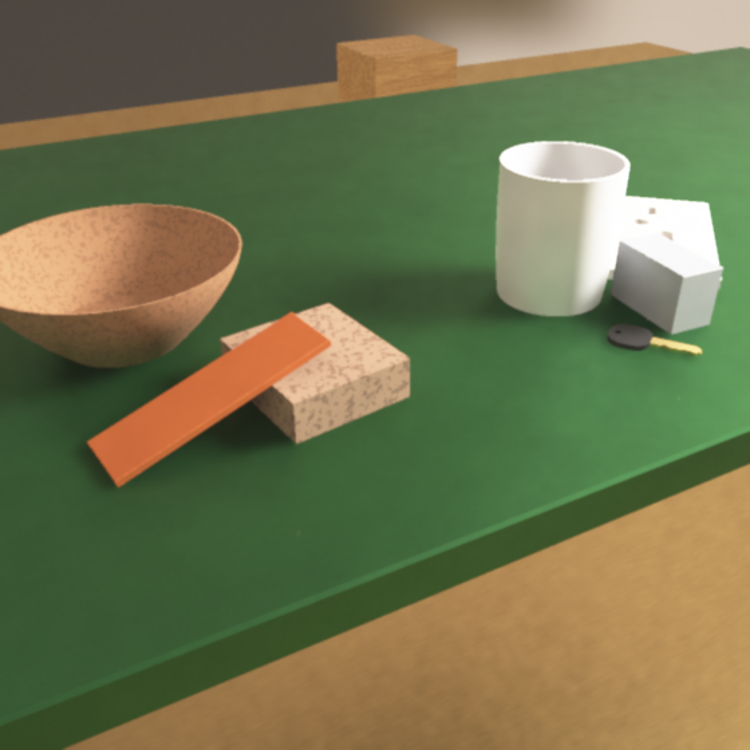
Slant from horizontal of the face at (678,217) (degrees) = 0
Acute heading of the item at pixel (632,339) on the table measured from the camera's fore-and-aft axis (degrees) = 62
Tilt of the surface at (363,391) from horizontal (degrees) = 90
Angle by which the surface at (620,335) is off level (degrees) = 2
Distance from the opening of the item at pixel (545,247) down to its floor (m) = 0.091
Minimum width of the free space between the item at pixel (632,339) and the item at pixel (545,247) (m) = 0.028
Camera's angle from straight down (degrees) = 58
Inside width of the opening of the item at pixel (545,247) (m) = 0.078
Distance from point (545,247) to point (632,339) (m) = 0.080
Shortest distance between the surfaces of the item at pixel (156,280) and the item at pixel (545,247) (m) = 0.171
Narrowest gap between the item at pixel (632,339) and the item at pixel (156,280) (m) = 0.237
